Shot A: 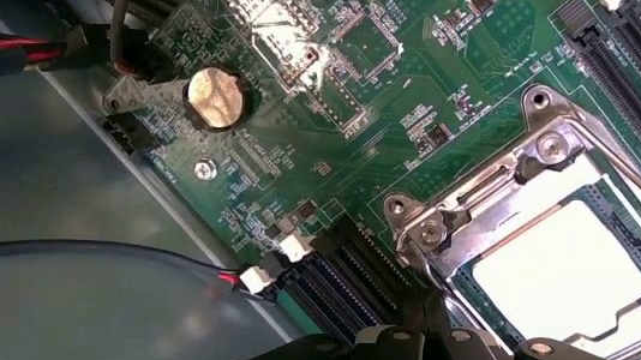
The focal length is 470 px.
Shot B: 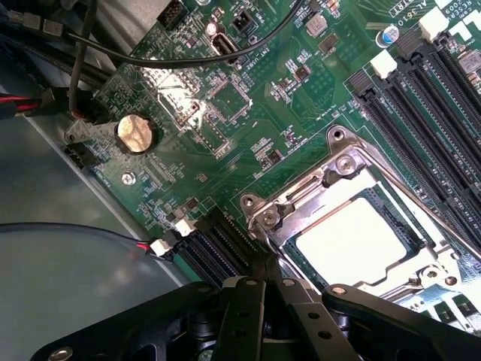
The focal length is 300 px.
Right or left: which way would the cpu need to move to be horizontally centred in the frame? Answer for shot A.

left

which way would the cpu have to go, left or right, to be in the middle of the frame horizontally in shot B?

left

